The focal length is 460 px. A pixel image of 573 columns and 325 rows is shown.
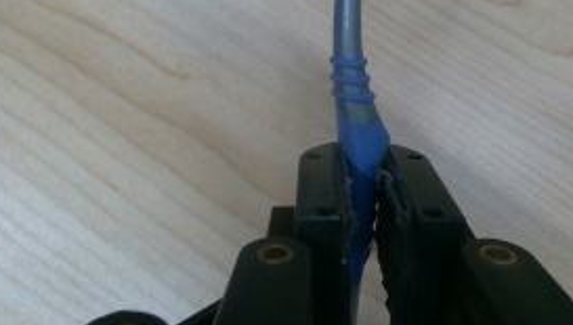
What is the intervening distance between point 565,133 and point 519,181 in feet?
0.088

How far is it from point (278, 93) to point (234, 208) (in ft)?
0.137

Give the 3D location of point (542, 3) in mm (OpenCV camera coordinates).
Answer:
(98, -61, 168)

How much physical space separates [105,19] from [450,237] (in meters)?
0.134

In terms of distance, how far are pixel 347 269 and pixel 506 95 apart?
117mm

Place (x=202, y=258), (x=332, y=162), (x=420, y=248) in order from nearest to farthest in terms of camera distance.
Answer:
1. (x=420, y=248)
2. (x=332, y=162)
3. (x=202, y=258)

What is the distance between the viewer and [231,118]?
15.5 centimetres

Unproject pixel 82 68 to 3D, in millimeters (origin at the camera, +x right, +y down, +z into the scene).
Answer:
(-67, -31, 154)

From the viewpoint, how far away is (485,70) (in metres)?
0.163

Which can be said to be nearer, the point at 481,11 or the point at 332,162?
the point at 332,162

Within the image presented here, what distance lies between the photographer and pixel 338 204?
81 millimetres

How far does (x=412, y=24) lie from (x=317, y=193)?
10.5 cm

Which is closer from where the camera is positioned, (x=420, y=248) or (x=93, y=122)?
(x=420, y=248)

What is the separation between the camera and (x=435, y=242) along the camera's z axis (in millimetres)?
75

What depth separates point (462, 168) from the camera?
0.158m

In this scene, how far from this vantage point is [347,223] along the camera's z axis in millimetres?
78

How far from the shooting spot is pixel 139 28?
6.17 inches

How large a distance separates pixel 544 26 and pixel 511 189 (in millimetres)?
65

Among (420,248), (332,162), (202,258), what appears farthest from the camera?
(202,258)

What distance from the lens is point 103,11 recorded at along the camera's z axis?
0.514 ft

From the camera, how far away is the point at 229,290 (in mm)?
65

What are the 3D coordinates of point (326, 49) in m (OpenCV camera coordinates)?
(0.014, -0.040, 0.160)
